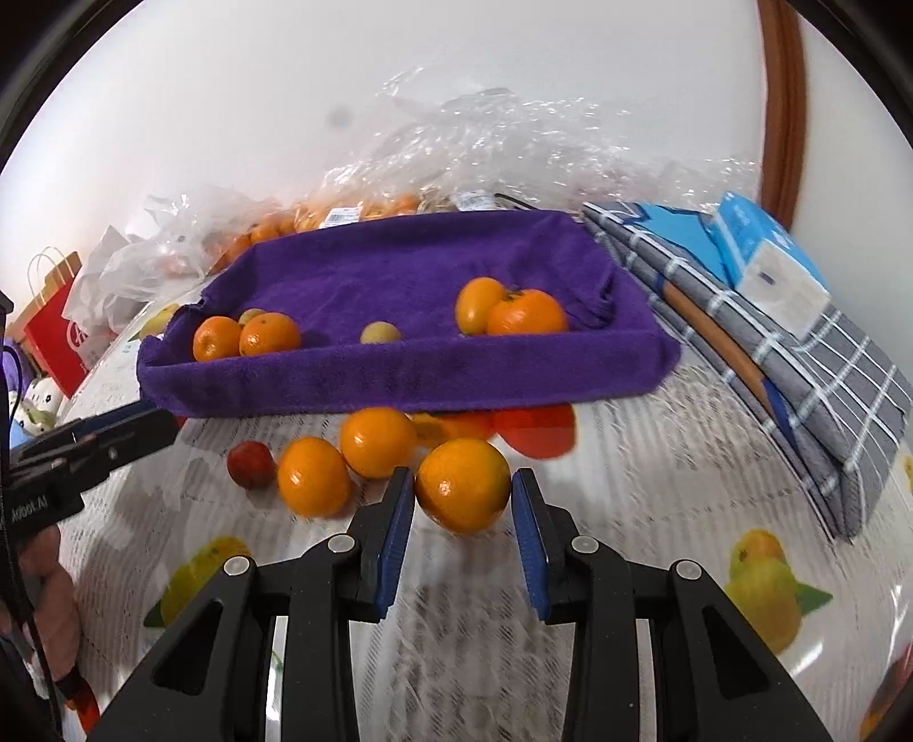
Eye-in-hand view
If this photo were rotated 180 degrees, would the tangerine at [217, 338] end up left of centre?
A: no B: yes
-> A
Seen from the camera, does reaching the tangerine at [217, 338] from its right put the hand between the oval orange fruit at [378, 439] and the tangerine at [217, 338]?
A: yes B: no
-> A
